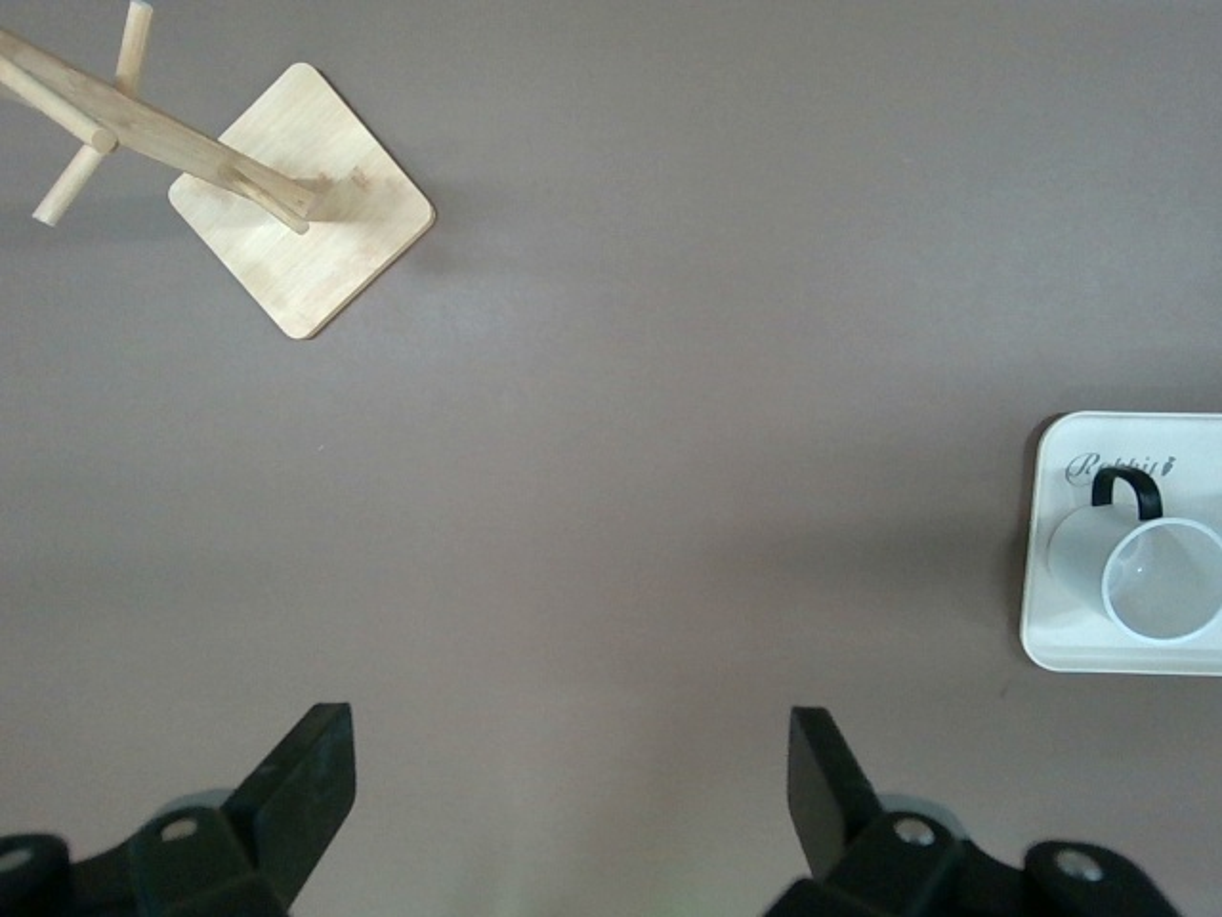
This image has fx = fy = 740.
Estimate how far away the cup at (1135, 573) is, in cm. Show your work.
Real size ≈ 9.0 cm
Edges: (1104, 614), (1179, 518)
Apparent size = √((1179 − 1104)² + (614 − 518)²) = 122 px
Depth = focal length × real size / apparent size = 740 × 9.0 / 122 = 54.6 cm
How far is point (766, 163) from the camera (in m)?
0.59
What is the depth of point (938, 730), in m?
0.65
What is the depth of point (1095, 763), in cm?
64.6
